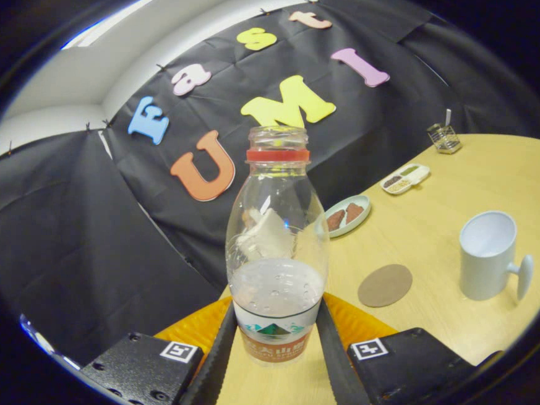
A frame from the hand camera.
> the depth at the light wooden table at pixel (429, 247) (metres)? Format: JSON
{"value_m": 0.277}
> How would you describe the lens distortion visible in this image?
Strong fisheye distortion with dark corners
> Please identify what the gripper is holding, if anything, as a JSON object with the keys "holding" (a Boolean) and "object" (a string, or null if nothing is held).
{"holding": true, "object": "clear plastic bottle"}
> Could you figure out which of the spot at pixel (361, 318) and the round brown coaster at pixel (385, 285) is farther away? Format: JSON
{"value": "round brown coaster"}
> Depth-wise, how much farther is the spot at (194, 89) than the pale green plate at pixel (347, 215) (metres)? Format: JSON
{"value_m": 0.270}
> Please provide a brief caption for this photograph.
Robotic gripper at work by a table
